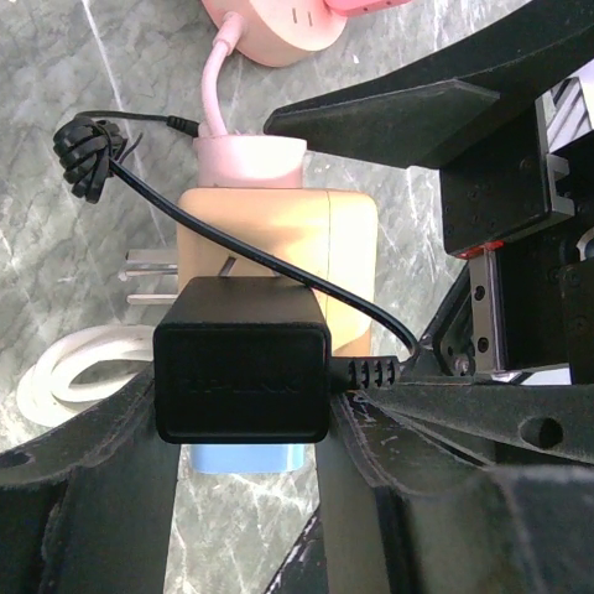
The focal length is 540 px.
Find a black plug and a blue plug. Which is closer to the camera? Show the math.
Black plug: pixel (244, 360), depth ≈ 10.7 cm
Blue plug: pixel (246, 460), depth ≈ 16.6 cm
Depths: 10.7 < 16.6
Answer: black plug
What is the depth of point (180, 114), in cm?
28.3
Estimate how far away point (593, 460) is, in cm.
12.6
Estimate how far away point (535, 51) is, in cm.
15.4
